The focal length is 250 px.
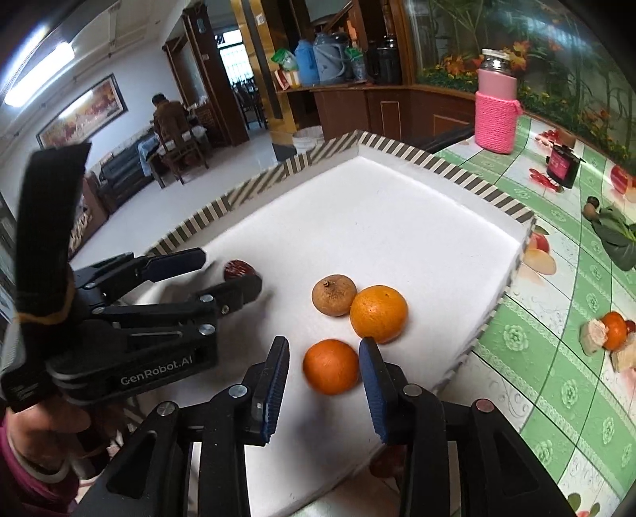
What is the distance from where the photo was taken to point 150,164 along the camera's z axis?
8.026 feet

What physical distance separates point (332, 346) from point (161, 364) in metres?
0.09

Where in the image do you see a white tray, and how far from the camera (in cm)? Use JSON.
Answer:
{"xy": [457, 167], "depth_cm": 19.2}

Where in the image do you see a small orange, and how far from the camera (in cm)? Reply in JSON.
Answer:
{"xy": [331, 366], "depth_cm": 12.0}

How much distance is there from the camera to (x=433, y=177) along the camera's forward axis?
0.22 meters

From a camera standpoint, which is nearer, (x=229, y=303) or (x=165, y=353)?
(x=165, y=353)

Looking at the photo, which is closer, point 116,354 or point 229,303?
point 116,354

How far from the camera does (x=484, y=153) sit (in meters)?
0.30

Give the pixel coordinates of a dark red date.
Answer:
(237, 269)

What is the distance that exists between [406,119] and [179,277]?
1.43m

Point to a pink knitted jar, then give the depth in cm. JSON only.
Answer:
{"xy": [497, 119], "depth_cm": 24.8}

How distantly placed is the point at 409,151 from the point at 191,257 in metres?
0.24

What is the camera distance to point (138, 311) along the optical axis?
94 millimetres

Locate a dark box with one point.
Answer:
(563, 165)

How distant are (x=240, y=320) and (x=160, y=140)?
321.0 centimetres

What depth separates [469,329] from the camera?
0.458ft

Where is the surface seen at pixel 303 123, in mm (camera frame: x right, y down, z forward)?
(-136, -1315, 1717)

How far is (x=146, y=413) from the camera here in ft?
0.40

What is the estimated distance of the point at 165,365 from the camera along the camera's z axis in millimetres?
82

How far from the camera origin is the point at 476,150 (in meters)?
0.31

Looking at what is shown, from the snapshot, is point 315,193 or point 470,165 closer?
point 315,193

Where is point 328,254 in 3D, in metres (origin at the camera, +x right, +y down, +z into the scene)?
(0.007, -0.023, 0.196)

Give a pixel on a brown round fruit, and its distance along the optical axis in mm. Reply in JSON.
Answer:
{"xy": [334, 295], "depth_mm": 145}
